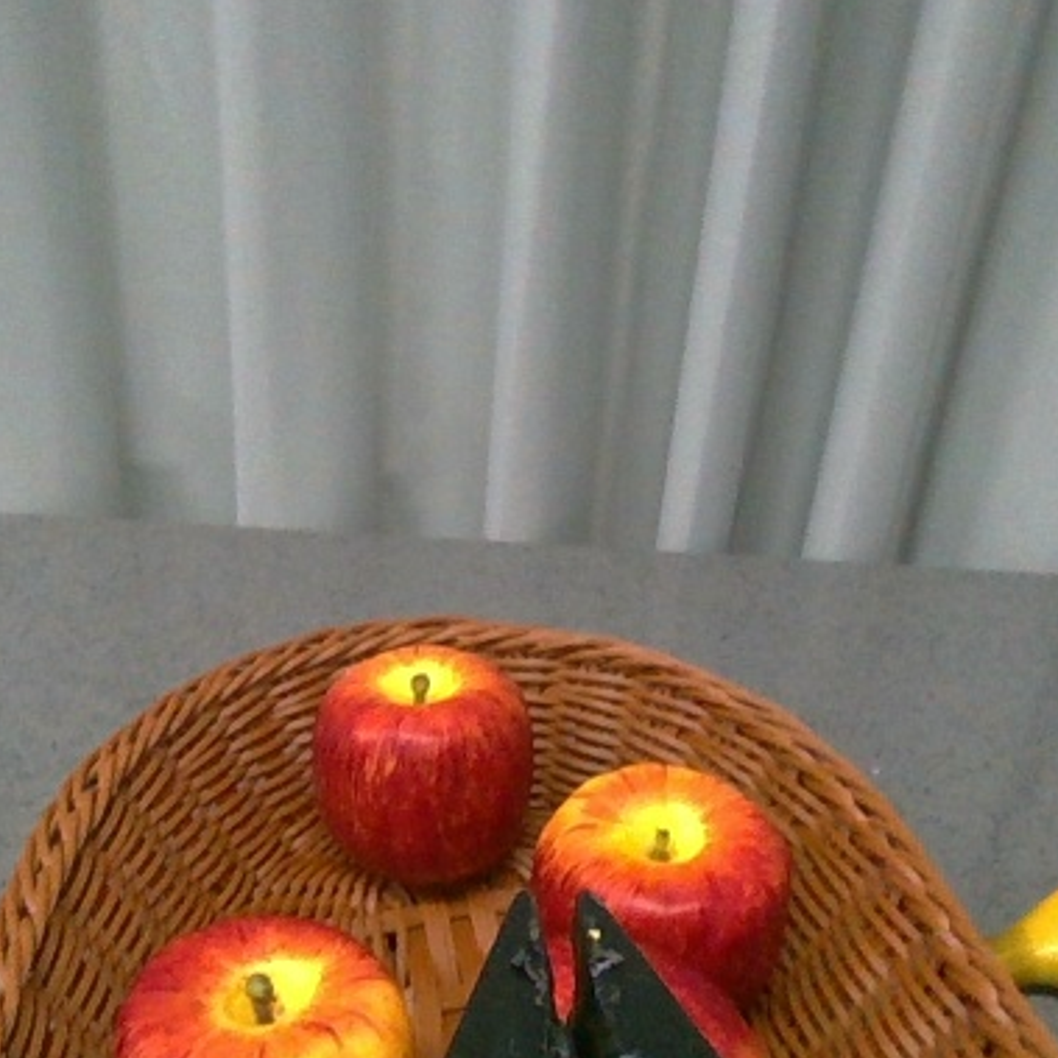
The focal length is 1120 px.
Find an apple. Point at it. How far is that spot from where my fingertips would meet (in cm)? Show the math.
Where the fingertips would meet: pixel (529, 911), depth ≈ 10.2 cm
Apple: pixel (422, 727), depth ≈ 32.1 cm
Forward = object depth − fingertip depth = 32.1 − 10.2 = 21.9 cm
Right of the fingertips ≈ -1.2 cm
Down from the fingertips ≈ -0.7 cm
Straight-line distance = √(forward² + right² + down²) = √(21.9² + (-1.2)² + (-0.7)²) = 21.9 cm
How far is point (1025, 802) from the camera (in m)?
0.437
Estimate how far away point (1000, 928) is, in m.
0.374
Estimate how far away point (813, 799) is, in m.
0.331
